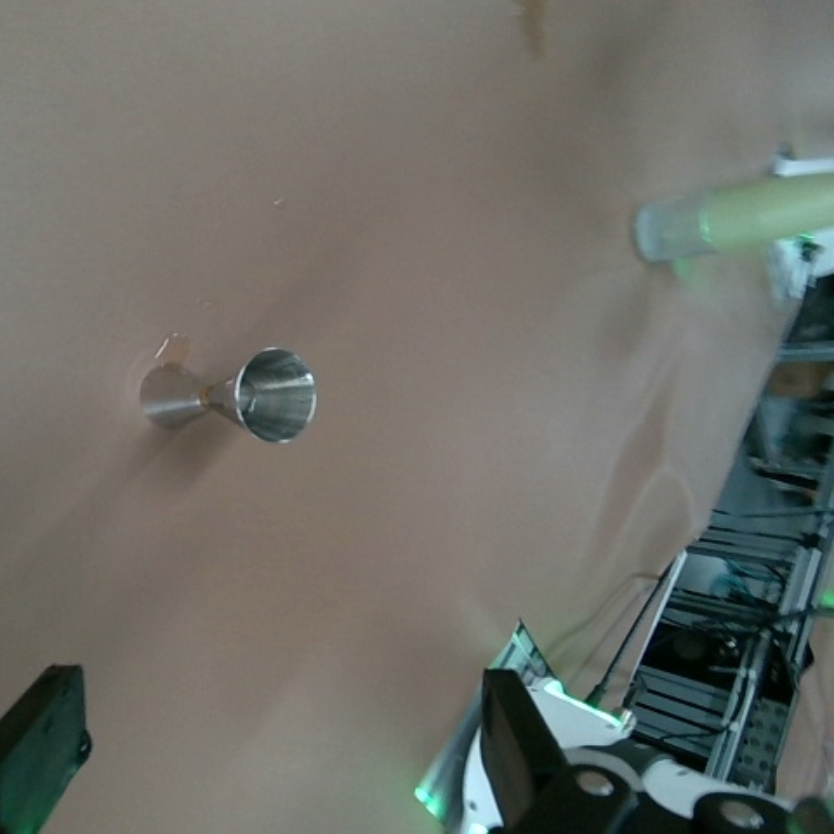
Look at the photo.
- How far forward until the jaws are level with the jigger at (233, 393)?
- ~20.1 cm
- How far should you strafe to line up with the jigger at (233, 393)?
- 4.1 cm left
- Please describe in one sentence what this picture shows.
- A shiny metal double-ended jigger stands on a plain beige-brown surface, with dark gripper parts at the lower edge, a pale yellow-green cylindrical object at the right, and metal framing with cables beyond the surface.
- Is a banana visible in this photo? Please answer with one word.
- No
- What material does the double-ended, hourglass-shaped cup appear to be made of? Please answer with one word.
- Metal
